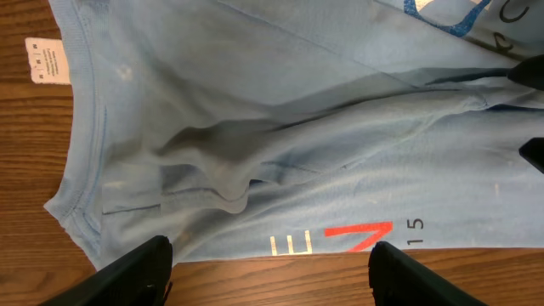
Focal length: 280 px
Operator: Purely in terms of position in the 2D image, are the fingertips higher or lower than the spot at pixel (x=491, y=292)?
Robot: In the 2D image, the fingertips appear higher than the spot at pixel (x=491, y=292).
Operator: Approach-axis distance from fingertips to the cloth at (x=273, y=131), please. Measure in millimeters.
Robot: 102 millimeters more.
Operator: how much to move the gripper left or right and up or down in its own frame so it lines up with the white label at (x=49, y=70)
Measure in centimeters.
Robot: You'd move 13.9 centimeters left and 4.3 centimeters up.
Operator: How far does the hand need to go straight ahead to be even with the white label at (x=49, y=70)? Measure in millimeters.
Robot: 105 millimeters forward.
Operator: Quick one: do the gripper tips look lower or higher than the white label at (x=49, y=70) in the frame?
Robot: The gripper tips are lower in the frame.
